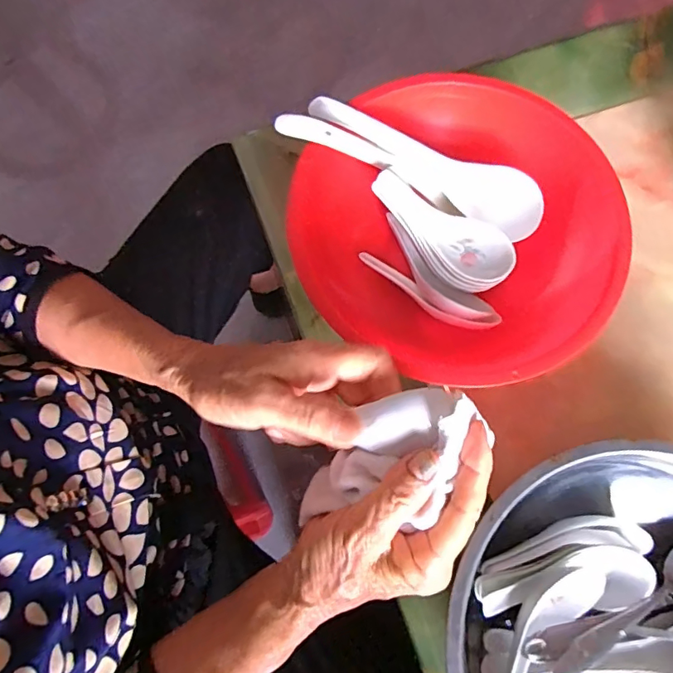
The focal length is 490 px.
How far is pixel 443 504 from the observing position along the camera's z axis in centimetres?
24.8

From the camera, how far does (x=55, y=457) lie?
0.289 m

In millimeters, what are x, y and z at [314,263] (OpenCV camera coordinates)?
(-18, -60, 397)

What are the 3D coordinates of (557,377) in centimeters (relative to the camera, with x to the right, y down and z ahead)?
(19.1, 3.6, 42.2)

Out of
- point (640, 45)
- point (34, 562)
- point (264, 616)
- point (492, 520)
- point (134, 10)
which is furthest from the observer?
point (134, 10)

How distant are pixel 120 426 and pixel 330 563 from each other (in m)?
0.191

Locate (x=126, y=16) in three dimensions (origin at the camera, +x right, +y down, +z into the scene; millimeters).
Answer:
(-578, -882, 1340)

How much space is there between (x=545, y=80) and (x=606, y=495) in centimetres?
40.4

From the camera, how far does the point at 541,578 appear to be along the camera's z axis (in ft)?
1.090

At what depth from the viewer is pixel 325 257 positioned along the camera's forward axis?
399 millimetres

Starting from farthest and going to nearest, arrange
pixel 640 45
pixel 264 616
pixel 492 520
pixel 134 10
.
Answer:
pixel 134 10 → pixel 640 45 → pixel 492 520 → pixel 264 616

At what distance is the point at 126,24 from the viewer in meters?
1.341

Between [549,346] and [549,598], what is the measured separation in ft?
0.581

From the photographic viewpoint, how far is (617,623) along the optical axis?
33.5cm

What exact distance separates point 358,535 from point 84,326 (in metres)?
0.204

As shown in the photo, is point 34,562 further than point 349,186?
No

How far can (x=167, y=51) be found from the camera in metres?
1.313

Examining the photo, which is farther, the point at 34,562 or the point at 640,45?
the point at 640,45

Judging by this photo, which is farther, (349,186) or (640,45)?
(640,45)

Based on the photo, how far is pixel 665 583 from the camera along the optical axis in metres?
0.349

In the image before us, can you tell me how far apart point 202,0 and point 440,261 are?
1.270m

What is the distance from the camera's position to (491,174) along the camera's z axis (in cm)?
40.0

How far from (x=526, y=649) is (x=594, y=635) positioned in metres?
0.051
